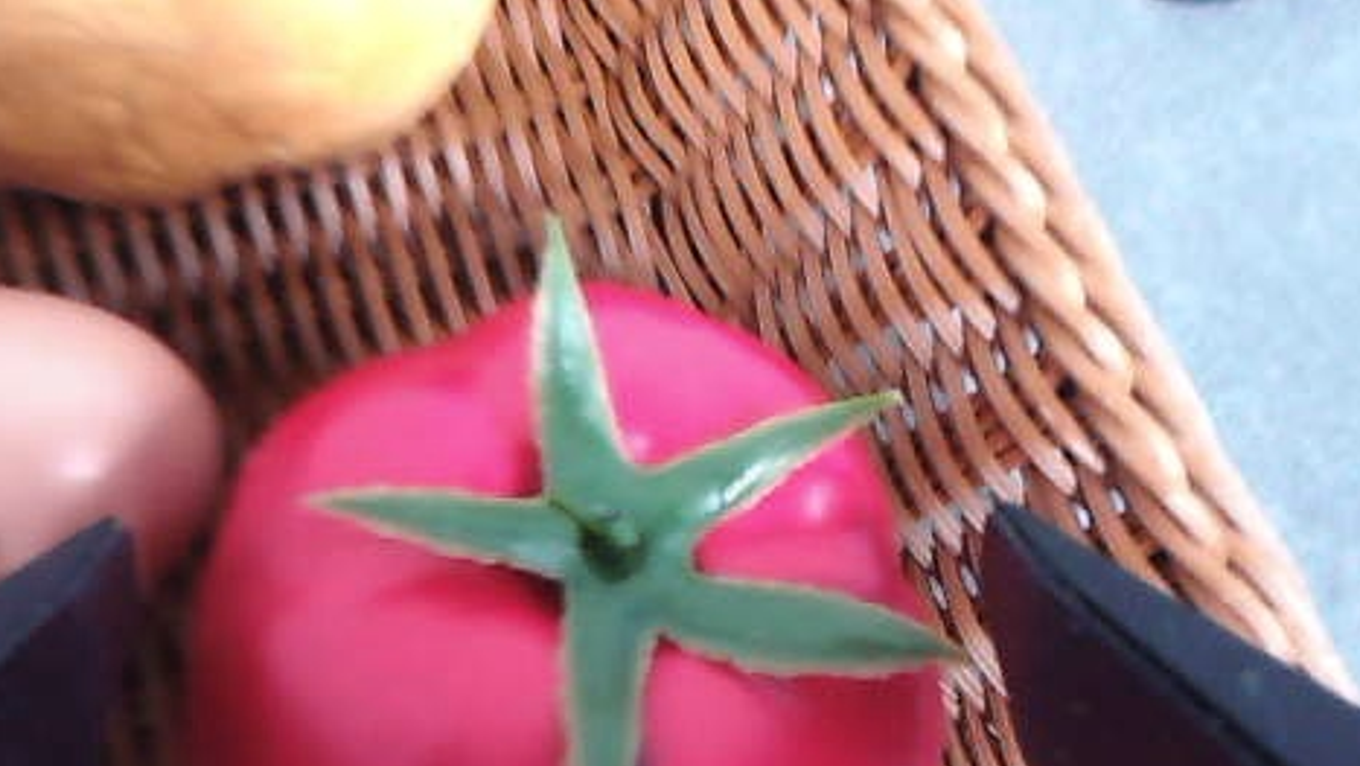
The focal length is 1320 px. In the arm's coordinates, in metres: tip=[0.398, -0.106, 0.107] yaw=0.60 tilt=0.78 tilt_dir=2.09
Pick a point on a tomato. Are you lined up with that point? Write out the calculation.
Tomato: at (566, 691)
Going straight down, the gripper lands at: (574, 549)
Gap right in the image: about -0.001 m
Gap up in the image: about -0.012 m
Image right, in the arm's axes = (cos(yaw), sin(yaw)) = (cos(0.60), sin(0.60)) = (0.825, 0.565)
Image up, in the arm's axes = (-sin(yaw), cos(yaw)) = (-0.565, 0.825)
Move = gap right * image right + gap up * image up = -0.001 * (0.825, 0.565) + (-0.012) * (-0.565, 0.825) = (0.006, -0.010) m
New position = tip + move = (0.398, -0.106) + (0.006, -0.010) = (0.404, -0.116) m
Distance to move = sqrt(0.006^2 + (-0.010)^2) = 0.012 m
Lined up (within 0.02 m)? 0.012 < 0.02, so yes
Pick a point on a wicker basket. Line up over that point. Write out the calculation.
Wicker basket: at (863, 88)
Going straight down, the gripper lands at: (574, 549)
Gap right in the image: about 0.040 m
Gap up in the image: about 0.064 m
Image right, in the arm's axes = (cos(yaw), sin(yaw)) = (cos(0.60), sin(0.60)) = (0.825, 0.565)
Image up, in the arm's axes = (-sin(yaw), cos(yaw)) = (-0.565, 0.825)
Move = gap right * image right + gap up * image up = 0.040 * (0.825, 0.565) + 0.064 * (-0.565, 0.825) = (-0.003, 0.075) m
New position = tip + move = (0.398, -0.106) + (-0.003, 0.075) = (0.395, -0.031) m
Distance to move = sqrt((-0.003)^2 + 0.075^2) = 0.075 m
Lined up before moving (within 0.02 m)? 0.075 >= 0.02, so no
